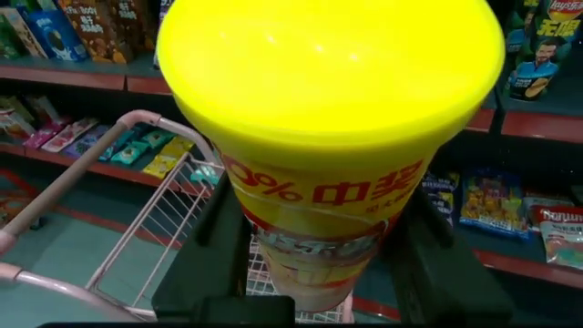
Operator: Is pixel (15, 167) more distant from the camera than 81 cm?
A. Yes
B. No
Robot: A.
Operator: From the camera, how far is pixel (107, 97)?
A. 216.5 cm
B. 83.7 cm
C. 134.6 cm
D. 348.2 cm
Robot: C.
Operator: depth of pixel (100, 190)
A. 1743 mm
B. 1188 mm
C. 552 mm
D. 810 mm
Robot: A.
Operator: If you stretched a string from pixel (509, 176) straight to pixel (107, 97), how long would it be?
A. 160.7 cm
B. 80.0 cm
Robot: A.
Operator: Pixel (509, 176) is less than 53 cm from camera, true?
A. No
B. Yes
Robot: A.
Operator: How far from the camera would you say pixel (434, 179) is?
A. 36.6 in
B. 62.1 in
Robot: A.
